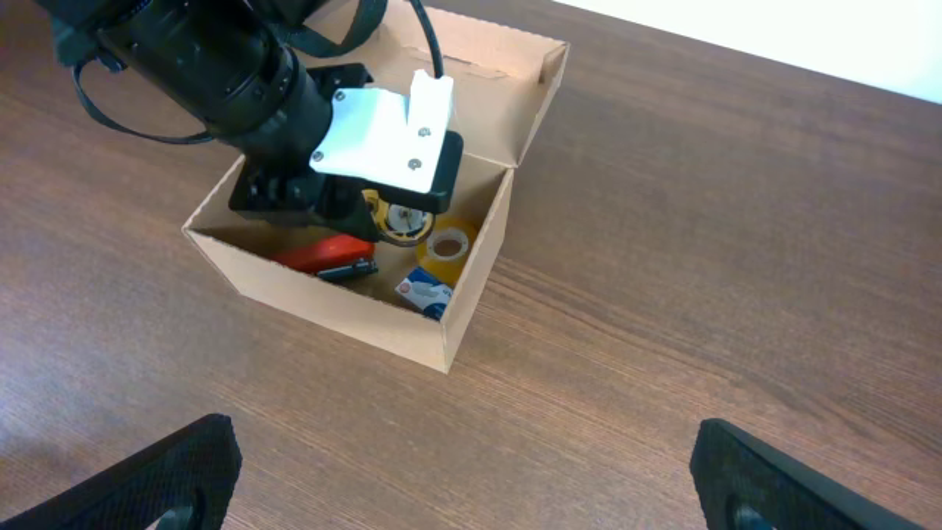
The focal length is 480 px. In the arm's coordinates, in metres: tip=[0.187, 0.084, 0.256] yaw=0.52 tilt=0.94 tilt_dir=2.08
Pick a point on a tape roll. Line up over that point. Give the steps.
Tape roll: pixel (443, 252)
Spot straight below the gripper: (460, 505)
Error right in the picture ≈ -0.019 m
Error up in the picture ≈ 0.195 m
Picture right, in the arm's axes = (cos(yaw), sin(yaw)) = (cos(0.52), sin(0.52)) = (0.868, 0.497)
Picture up, in the arm's axes = (-sin(yaw), cos(yaw)) = (-0.497, 0.868)
Move = error right · picture right + error up · picture up = -0.019 · (0.868, 0.497) + 0.195 · (-0.497, 0.868) = (-0.113, 0.160) m
Goal = tip + move = (0.187, 0.084) + (-0.113, 0.160) = (0.074, 0.244) m
Distance to move = √((-0.113)² + 0.160²) = 0.196 m
Already lined up (within 0.02 m)? 0.196 ≥ 0.02, so no
